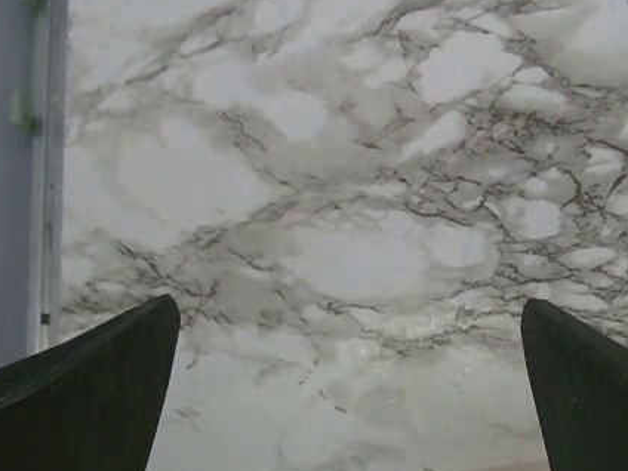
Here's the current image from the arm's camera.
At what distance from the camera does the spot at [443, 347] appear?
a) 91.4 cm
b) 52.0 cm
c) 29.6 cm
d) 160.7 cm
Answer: c
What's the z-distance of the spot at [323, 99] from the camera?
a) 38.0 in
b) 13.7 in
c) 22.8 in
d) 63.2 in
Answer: b
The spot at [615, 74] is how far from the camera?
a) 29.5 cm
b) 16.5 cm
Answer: a
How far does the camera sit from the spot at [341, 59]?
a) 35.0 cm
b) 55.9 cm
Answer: a
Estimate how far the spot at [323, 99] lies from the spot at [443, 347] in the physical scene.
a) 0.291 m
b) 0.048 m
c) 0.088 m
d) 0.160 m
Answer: d
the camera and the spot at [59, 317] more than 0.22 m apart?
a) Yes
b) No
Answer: a
